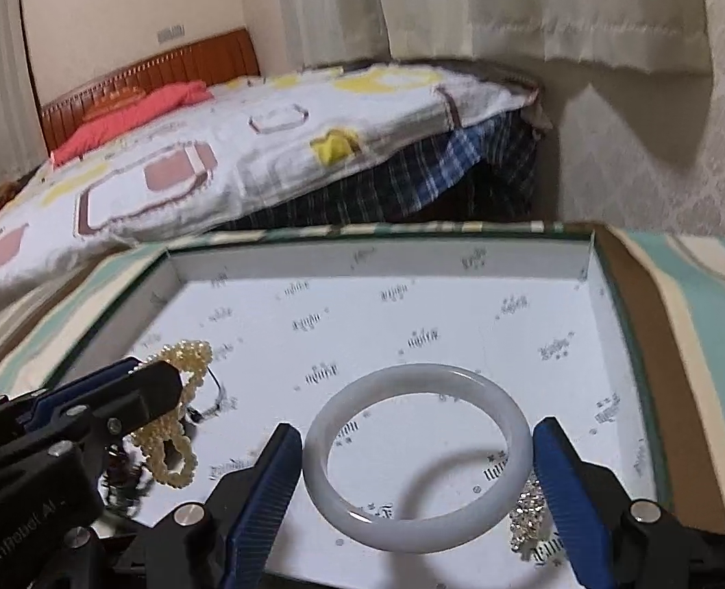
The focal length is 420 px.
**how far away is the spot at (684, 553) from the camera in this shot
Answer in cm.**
4.8 centimetres.

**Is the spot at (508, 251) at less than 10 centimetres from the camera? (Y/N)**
N.

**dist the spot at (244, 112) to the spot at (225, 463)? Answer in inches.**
33.5 inches.

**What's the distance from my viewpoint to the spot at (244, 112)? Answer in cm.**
85.3 centimetres.

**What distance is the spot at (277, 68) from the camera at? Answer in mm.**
2153 millimetres.

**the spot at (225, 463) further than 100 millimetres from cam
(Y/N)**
Y.

